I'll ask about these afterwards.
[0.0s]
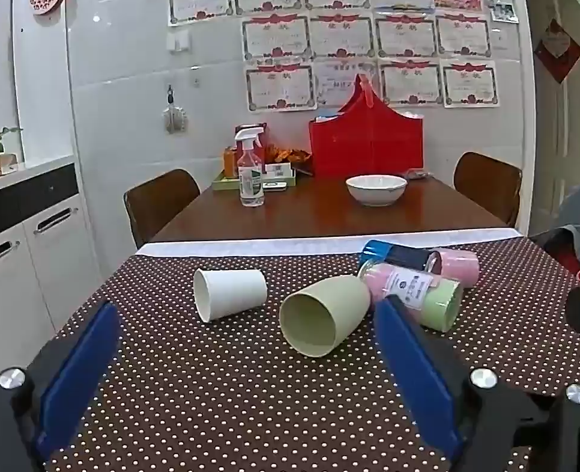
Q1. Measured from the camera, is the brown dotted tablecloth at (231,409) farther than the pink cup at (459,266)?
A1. no

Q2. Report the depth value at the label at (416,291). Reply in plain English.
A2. Maybe 43 centimeters.

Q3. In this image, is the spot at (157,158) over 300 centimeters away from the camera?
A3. no

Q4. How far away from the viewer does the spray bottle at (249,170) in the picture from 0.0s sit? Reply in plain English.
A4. The camera is 100 centimeters from the spray bottle at (249,170) in the picture from 0.0s.

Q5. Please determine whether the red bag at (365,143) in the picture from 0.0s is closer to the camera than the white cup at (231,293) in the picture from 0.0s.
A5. no

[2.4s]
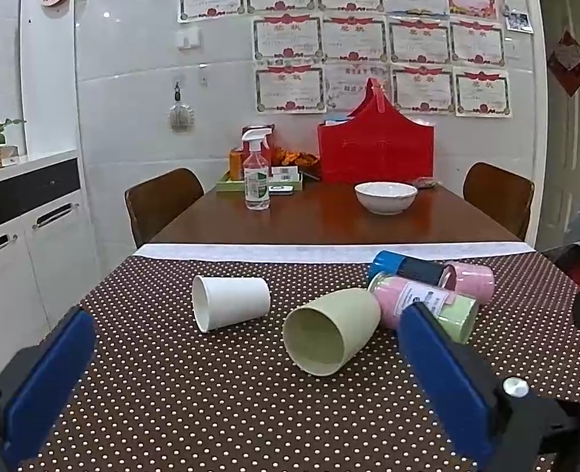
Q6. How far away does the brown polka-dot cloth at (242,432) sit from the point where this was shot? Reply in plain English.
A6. Estimated at 30 centimeters.

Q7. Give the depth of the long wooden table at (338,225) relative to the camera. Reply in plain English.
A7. It's 85 centimeters away.

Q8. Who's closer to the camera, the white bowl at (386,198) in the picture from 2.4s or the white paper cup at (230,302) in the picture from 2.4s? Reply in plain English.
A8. Closer: the white paper cup

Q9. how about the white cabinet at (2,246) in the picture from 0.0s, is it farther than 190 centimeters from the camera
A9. no

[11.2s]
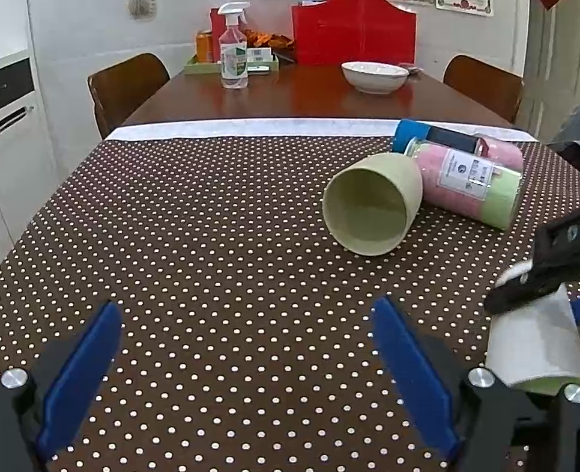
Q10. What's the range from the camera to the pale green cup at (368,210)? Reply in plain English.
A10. Looks like 35 centimeters.

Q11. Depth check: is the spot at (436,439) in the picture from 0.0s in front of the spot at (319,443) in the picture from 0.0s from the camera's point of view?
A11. yes

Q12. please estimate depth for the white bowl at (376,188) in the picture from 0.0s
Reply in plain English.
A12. About 91 centimeters.

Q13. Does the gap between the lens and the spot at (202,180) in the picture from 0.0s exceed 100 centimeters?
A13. yes

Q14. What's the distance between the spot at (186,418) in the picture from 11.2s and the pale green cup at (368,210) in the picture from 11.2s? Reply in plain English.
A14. Somewhere around 24 centimeters.

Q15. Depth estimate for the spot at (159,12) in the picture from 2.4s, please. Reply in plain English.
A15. I'd estimate 126 centimeters.

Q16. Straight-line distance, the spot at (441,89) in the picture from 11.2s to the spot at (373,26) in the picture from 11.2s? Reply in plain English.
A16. ~33 centimeters

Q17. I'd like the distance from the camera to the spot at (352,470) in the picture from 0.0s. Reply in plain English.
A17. I'd estimate 27 centimeters.

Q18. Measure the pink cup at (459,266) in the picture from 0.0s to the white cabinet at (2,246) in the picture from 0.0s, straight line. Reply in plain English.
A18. About 135 centimeters, straight-line.

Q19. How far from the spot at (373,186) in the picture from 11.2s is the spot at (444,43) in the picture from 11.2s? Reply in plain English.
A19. It's about 129 centimeters.

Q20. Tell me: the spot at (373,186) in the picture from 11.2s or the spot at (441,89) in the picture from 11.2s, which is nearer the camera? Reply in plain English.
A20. The spot at (373,186) in the picture from 11.2s is the nearer one.

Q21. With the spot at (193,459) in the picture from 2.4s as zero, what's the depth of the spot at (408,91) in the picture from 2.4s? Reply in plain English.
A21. I'd say 108 centimeters.

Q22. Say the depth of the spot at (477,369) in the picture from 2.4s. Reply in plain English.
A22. Close to 8 centimeters.

